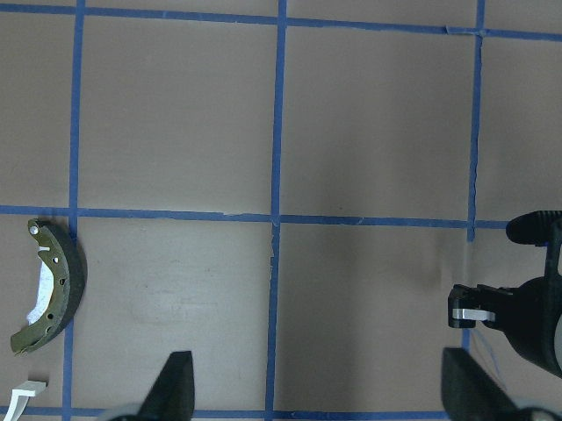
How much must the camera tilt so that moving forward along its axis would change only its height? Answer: 2°.
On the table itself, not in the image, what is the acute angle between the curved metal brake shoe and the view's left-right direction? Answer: 81°.
